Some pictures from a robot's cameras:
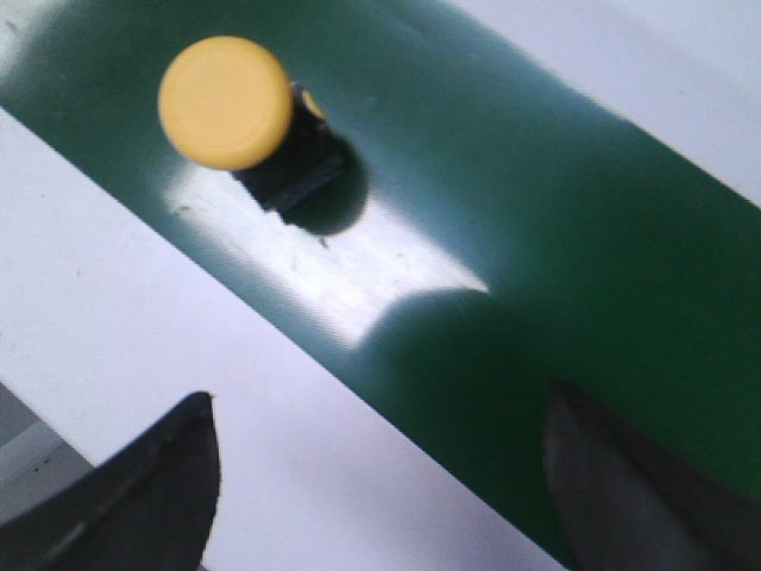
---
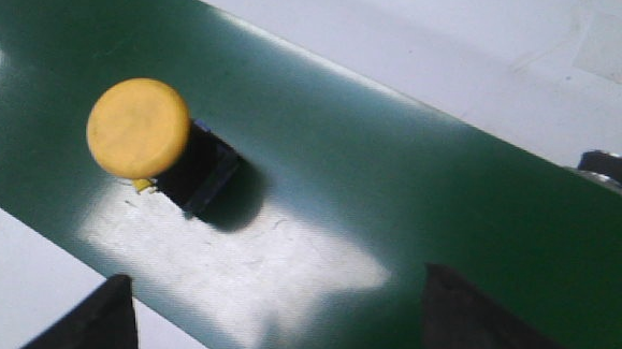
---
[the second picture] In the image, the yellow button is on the left.
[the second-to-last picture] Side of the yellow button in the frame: left.
